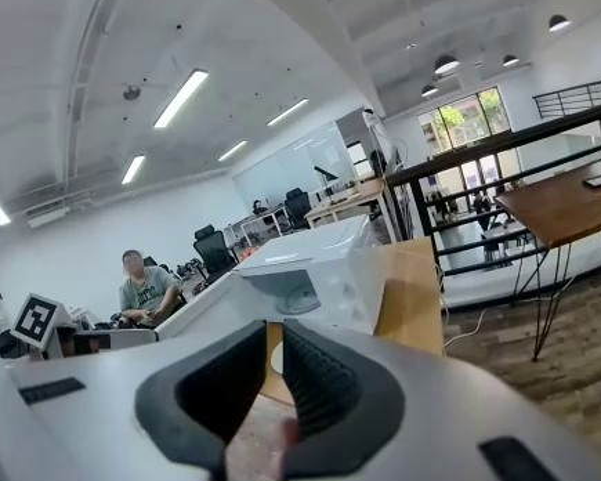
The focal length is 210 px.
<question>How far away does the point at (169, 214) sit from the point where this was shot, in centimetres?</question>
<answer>482.2 cm.</answer>
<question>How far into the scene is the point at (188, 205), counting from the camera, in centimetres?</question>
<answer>526.9 cm.</answer>
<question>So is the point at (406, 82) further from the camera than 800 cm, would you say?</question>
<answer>Nope.</answer>
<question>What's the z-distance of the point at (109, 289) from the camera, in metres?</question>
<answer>3.500 m.</answer>
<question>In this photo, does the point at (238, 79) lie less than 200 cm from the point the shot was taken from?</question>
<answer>Nope.</answer>
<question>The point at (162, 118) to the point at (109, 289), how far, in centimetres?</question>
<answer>388.4 cm.</answer>
